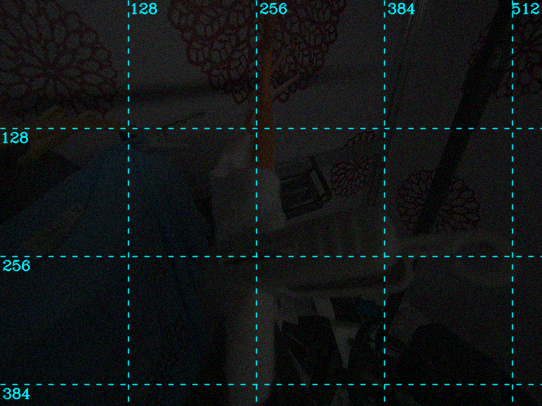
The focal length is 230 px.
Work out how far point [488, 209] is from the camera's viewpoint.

58.1 cm

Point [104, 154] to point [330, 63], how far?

51.8 cm

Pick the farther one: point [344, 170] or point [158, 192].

Point [344, 170]

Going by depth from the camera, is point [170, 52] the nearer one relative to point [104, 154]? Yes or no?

No

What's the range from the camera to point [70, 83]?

31.2 cm

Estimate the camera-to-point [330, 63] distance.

53.6 cm

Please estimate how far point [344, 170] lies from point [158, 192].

59.8 cm

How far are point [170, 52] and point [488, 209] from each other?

75.1 cm

